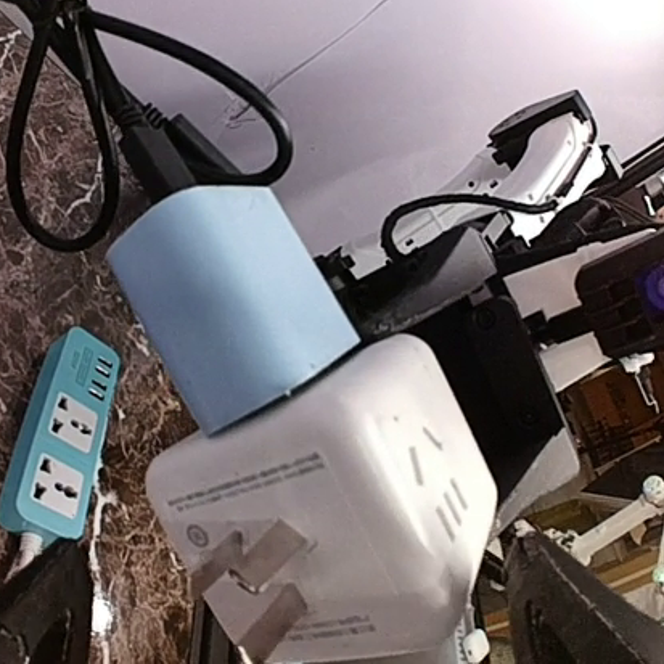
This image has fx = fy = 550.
Q1. What's the depth of the white power strip in this frame (centimeters)? Round it.
A1. 9 cm

